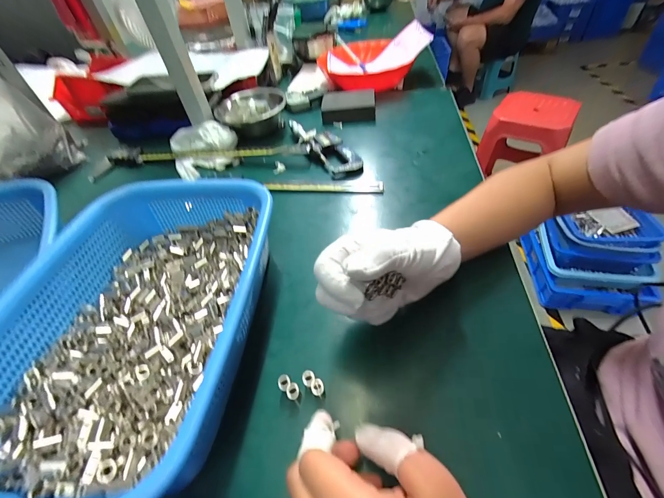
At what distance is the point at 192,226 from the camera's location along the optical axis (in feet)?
1.20

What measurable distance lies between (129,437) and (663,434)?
0.40 m

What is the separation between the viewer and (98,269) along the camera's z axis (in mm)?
325

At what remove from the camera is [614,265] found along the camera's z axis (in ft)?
3.46

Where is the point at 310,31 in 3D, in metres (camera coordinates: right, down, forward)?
(-0.088, -0.878, 1.211)

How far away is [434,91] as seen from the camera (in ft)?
2.02

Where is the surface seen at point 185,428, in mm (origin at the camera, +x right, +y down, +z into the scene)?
(-89, 109, 183)

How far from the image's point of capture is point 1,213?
37.9 centimetres

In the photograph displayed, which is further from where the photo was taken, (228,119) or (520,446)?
(228,119)

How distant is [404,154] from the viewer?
0.46m

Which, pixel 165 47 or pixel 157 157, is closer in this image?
pixel 165 47

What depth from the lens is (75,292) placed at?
303 mm

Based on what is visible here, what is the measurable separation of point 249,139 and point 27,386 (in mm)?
457

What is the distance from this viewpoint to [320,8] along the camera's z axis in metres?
1.42

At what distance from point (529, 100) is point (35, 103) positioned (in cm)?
168.3

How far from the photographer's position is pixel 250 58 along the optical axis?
0.73m

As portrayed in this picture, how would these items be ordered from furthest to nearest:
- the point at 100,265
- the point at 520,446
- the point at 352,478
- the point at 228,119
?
the point at 228,119
the point at 100,265
the point at 520,446
the point at 352,478

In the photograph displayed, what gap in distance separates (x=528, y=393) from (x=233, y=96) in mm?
630

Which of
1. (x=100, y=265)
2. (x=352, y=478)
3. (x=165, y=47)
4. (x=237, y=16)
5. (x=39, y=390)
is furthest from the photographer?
(x=237, y=16)

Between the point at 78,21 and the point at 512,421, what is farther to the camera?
the point at 78,21

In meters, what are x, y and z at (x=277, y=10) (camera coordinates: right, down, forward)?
(-0.138, -0.601, 0.755)

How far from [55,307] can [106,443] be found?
0.16m

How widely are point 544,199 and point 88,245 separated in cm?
48.3
